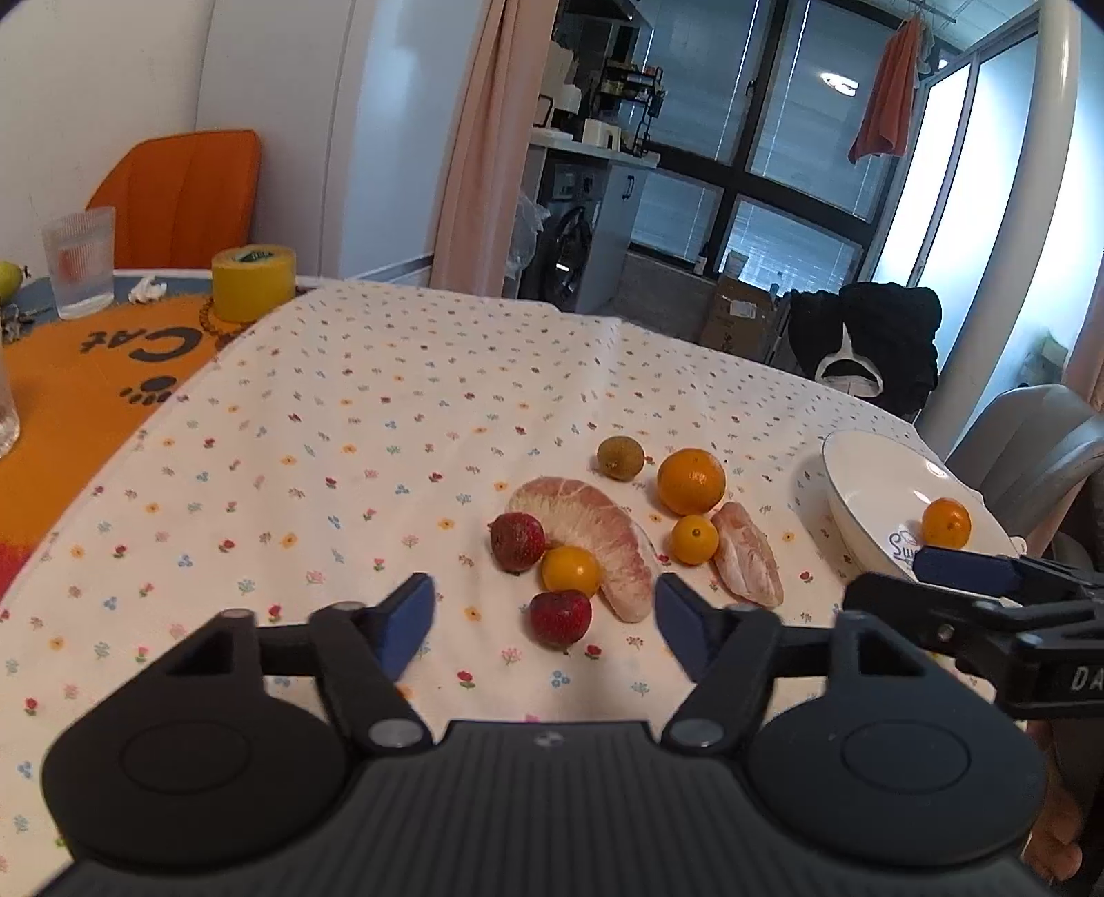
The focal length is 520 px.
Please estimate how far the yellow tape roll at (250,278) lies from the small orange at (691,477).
14.9 inches

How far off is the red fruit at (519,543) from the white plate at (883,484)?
12.4 inches

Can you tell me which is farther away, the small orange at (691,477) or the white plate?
The white plate

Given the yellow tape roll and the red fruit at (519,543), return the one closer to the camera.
The red fruit

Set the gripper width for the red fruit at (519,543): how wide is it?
1.0 inches

